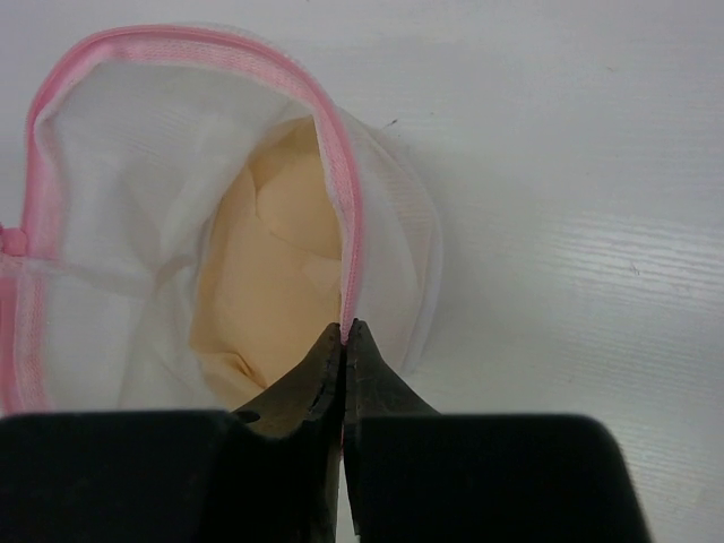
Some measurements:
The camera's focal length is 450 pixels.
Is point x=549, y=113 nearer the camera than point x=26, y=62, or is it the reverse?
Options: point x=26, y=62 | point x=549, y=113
point x=549, y=113
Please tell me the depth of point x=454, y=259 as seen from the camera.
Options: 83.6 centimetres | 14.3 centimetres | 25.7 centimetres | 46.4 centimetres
25.7 centimetres
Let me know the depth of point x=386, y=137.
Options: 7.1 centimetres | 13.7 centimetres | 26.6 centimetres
26.6 centimetres
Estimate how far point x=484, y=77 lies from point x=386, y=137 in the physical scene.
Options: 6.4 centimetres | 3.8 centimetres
6.4 centimetres
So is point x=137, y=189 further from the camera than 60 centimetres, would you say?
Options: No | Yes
No
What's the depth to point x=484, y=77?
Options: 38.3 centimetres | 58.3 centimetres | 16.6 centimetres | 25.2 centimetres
25.2 centimetres
